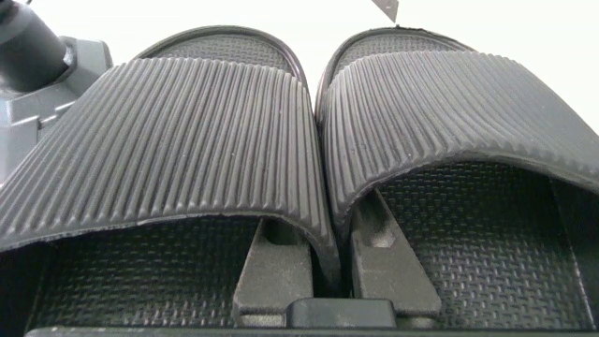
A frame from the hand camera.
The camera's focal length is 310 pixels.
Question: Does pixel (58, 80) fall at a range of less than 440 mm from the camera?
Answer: Yes

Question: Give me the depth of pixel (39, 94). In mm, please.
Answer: 328 mm

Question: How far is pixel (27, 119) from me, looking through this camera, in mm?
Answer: 318 mm

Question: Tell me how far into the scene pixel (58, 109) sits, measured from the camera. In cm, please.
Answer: 32.4 cm

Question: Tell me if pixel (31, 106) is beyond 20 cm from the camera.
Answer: Yes

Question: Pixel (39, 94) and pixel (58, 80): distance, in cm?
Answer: 2.3 cm

